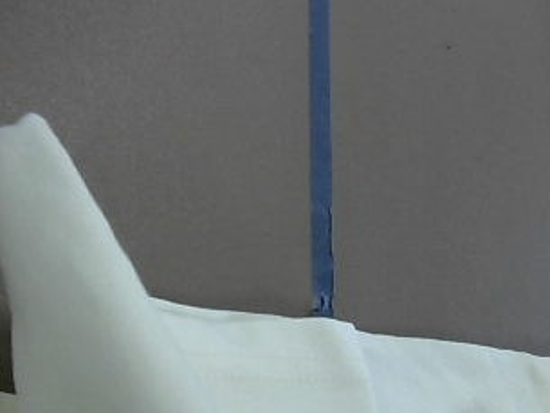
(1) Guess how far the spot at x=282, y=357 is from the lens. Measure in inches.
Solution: 10.1 inches
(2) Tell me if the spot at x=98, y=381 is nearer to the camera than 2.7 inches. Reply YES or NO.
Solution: NO
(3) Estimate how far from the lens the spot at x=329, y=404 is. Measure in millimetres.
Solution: 261 millimetres
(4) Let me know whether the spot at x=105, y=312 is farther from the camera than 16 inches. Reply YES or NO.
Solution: NO
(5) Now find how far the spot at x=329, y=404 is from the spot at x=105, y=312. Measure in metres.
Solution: 0.110 metres
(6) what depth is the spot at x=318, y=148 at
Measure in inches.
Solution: 11.8 inches
